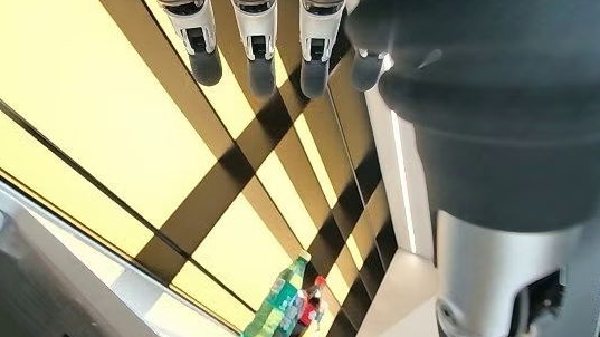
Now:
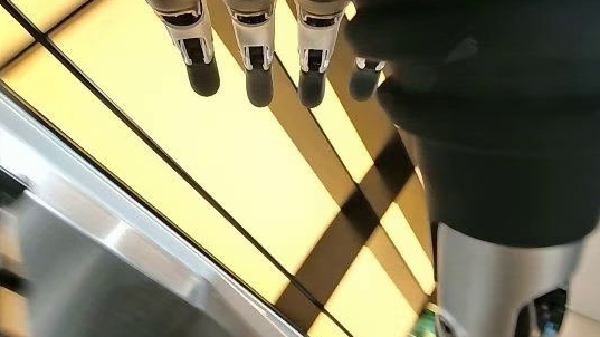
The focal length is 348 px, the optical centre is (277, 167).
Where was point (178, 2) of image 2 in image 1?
on the gripper
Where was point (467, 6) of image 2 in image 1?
on the gripper
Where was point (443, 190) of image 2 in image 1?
on the gripper
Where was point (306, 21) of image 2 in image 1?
moved
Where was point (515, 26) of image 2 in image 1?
on the gripper
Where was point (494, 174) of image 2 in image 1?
on the gripper
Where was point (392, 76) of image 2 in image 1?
on the gripper
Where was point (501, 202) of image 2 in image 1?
on the gripper
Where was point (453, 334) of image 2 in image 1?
on the gripper
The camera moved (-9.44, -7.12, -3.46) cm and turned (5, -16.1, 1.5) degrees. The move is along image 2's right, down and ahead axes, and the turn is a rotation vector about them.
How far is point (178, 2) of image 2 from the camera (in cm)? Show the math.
Match in image 1: it moves with the camera, so can't triangulate
Estimated depth ≈ 9.8 cm
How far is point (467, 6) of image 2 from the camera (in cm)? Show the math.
Match in image 1: it moves with the camera, so can't triangulate
Estimated depth ≈ 5.3 cm
